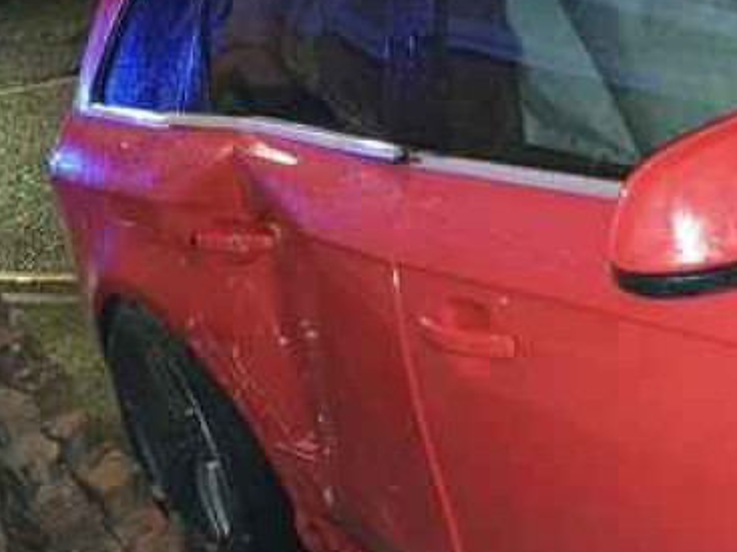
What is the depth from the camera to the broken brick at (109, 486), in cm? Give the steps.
Edge pixels: (95, 453), (132, 514)
Real size parallel to the image plane ≈ 17.7 cm
Apparent size = √((132 − 95)² + (514 − 453)²) = 71 px
Focal length ≈ 1430 px
Depth = focal length × real size ÷ apparent size = 1430 × 17.7 ÷ 71 = 356.5 cm
